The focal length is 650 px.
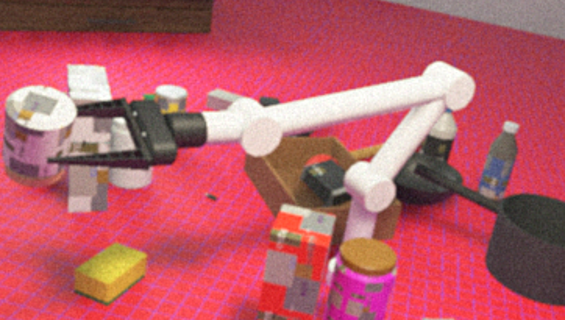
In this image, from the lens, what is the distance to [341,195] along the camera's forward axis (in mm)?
1170

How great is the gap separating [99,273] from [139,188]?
0.333m

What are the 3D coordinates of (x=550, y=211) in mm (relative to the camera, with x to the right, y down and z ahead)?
(515, 99, 1198)

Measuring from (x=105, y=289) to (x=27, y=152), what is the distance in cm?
29.8

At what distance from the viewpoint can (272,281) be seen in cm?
79.1

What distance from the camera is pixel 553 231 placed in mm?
1206

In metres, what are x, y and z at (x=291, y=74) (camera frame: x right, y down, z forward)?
(0.031, -0.269, 2.035)

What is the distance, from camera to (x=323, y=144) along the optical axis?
1404mm

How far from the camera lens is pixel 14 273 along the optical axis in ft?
3.164

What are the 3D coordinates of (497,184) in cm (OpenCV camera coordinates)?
(46.9, 5.5, 136.9)

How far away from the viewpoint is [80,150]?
3.571 ft

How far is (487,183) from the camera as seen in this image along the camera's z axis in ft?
4.522

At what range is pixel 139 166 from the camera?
2.386 feet

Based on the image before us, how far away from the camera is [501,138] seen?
1346mm

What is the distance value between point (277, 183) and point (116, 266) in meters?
0.352
